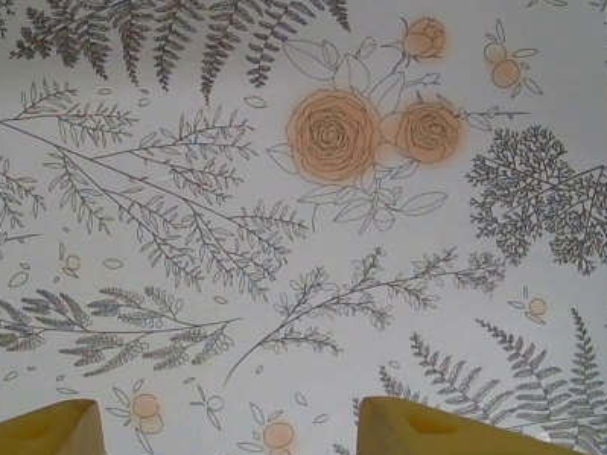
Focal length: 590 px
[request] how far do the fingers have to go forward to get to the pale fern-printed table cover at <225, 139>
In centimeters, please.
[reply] 16.8
